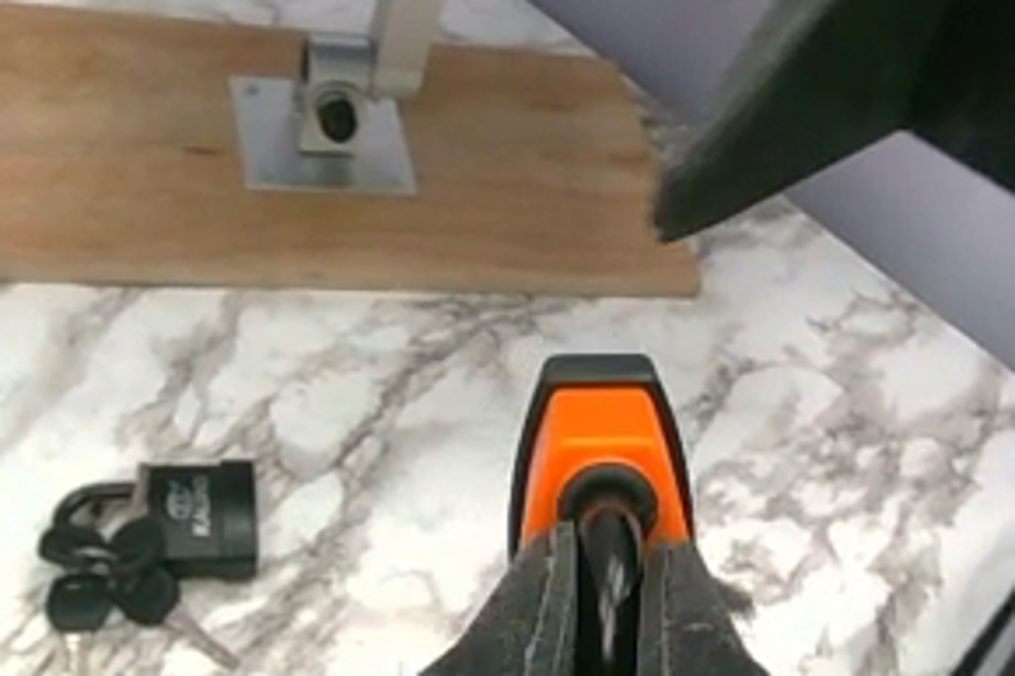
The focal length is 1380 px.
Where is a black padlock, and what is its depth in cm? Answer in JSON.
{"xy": [197, 502], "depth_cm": 62.3}
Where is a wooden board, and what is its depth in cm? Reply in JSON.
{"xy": [75, 127], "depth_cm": 76.7}
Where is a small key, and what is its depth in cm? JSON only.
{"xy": [82, 600], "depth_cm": 59.4}
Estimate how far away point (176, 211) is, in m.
0.751
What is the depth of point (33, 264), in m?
0.700
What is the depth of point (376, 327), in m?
0.763
